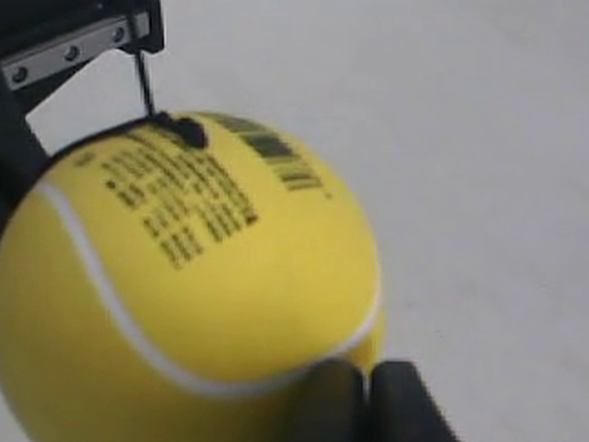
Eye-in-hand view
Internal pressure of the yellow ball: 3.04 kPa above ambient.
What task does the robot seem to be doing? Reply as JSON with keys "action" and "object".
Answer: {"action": "grasping or holding", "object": "yellow ball"}
What's the camera depth reading for point x=582, y=388, in cm? Number only.
Answer: 35.3
What is the distance between the camera and the ball near x=181, y=304, in cm? Number only.
Answer: 10.6
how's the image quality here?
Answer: Soft, slightly blurry, low detail
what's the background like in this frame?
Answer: Plain light grey surface
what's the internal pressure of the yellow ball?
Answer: The yellow ball's internal pressure is 3.04 kPa above ambient.
